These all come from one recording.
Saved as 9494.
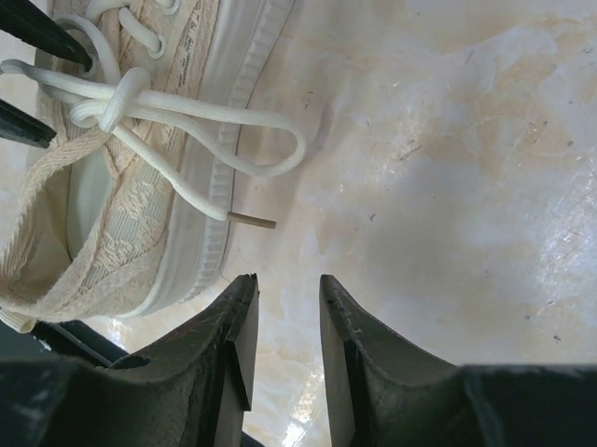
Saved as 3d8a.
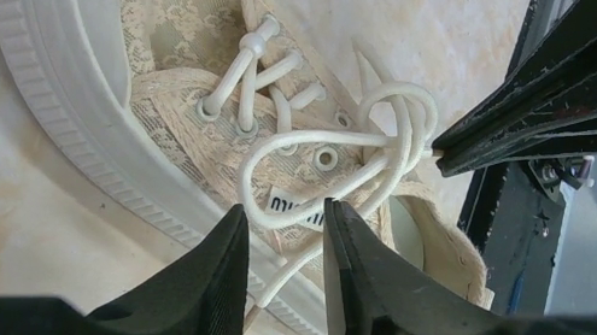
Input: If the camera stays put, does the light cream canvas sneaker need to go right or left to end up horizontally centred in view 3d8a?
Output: right
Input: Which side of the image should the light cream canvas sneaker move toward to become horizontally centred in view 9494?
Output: right
